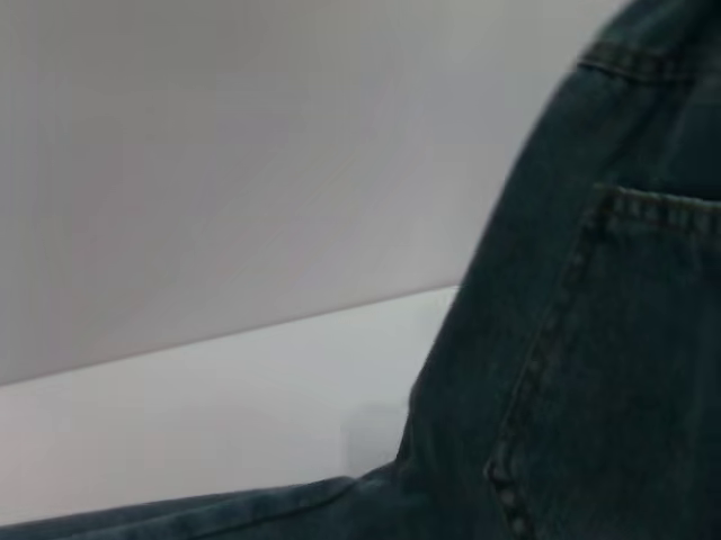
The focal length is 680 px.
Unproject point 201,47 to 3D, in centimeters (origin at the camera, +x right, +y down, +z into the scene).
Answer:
(-7.3, -10.8, 33.0)

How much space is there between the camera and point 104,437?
1.018 feet

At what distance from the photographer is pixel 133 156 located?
0.333m

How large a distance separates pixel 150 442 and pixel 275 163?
170mm

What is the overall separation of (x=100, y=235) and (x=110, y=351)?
71 mm

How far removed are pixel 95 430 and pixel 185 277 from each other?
10.4 centimetres

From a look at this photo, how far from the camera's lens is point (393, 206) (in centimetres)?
48.8

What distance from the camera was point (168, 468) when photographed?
29.1cm

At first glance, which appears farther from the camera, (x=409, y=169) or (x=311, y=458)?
(x=409, y=169)

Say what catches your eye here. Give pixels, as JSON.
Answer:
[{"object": "stitched pocket", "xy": [597, 371]}]

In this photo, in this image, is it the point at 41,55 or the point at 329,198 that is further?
the point at 329,198

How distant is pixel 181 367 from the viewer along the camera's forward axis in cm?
38.4

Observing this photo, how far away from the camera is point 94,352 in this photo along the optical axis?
1.217 feet

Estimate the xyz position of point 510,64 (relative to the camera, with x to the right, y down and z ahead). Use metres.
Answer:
(0.114, -0.151, 0.501)

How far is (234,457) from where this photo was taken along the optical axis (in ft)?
1.014

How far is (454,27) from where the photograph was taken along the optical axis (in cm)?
44.3

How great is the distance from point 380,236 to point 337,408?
0.168 metres
